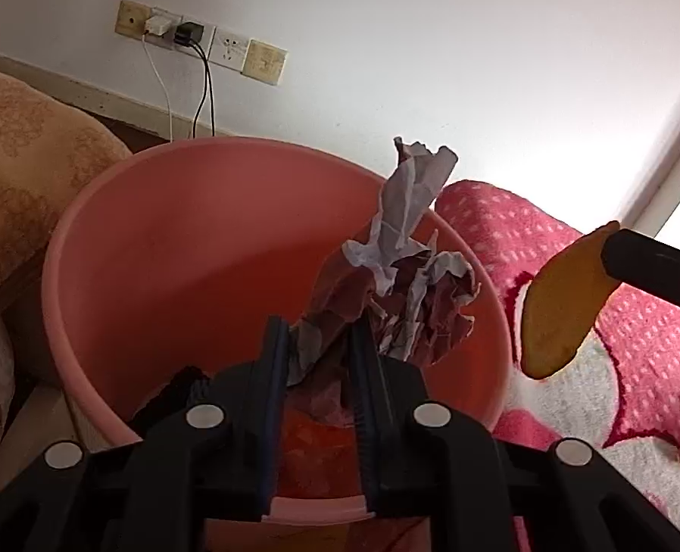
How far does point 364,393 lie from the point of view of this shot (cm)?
The distance between the lens and point 364,393 is 9 cm.

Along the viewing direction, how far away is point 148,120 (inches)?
Point 148,120 is at a depth of 42 in.

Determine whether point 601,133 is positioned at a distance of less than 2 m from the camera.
Yes

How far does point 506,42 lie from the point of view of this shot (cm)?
From where the picture was taken, point 506,42 is about 84 cm away.

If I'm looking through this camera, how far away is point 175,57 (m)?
Point 175,57 lies at roughly 0.96 m from the camera.

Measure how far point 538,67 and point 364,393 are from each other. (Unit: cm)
As the crow flies, point 538,67 to point 364,393 is 99 cm.

